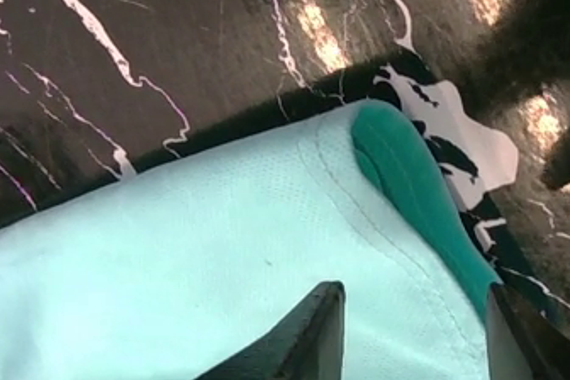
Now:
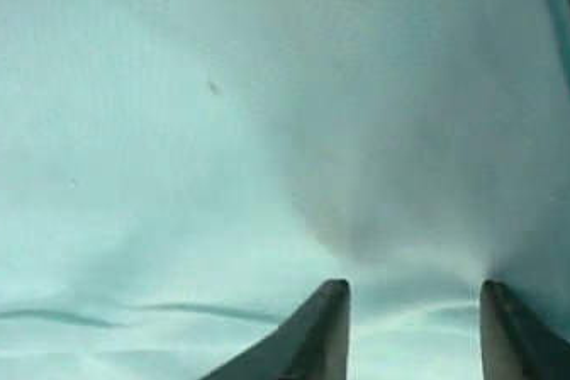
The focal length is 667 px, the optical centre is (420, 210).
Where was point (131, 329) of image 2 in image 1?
[149, 307]
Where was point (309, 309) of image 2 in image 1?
on the gripper
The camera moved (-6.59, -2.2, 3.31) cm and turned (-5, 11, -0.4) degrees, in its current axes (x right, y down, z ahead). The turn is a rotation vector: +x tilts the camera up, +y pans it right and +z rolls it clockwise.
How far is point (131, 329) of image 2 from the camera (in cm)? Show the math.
Same point in image 1: (149, 307)
Lens distortion: small
With the camera's turn undone = (149, 307) rotated by (5, -11, 0.4) degrees = (-12, 252)
Parallax in x = -12 - 131 = -143 px
Pixels from centre = -12 - 420 = -432 px
Depth = (focal length * move right - pixels from centre * move ahead) / parallax = (667 * (-6.59) - (-432) * 3.31) / (-143) = (-4395.53 - (-1429.92)) / (-143) = -2965.61 / (-143) = 20.7 cm
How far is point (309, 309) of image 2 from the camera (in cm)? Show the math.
Same point in image 1: it moves with the camera, so can't triangulate
Depth by eye: about 12.5 cm
